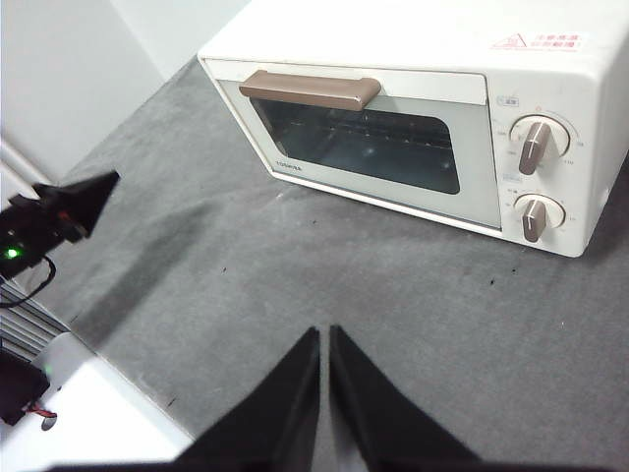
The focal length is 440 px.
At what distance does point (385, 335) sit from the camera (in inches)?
16.09

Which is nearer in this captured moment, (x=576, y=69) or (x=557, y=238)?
(x=576, y=69)

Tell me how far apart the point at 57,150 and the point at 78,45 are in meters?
0.34

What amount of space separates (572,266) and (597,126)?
16.6 centimetres

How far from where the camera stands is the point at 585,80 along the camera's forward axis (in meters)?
0.24

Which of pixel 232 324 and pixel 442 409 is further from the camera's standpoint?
pixel 232 324

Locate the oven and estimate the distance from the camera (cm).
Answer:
(414, 119), 34.5 cm

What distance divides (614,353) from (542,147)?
17.6 cm

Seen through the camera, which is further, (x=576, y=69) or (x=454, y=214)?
(x=454, y=214)

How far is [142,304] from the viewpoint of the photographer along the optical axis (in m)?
0.55

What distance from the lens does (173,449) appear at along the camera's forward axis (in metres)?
0.41

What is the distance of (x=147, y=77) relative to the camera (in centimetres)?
158.2

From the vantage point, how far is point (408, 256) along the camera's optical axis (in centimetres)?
45.4

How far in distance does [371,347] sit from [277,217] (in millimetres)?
220

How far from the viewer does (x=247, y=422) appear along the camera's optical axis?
75 mm

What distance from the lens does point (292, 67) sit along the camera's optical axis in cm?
37.2

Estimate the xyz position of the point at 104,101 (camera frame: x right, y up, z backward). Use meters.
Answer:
(-0.734, 0.448, -1.502)

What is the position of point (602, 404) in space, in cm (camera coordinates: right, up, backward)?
(20.1, -12.2, -31.8)
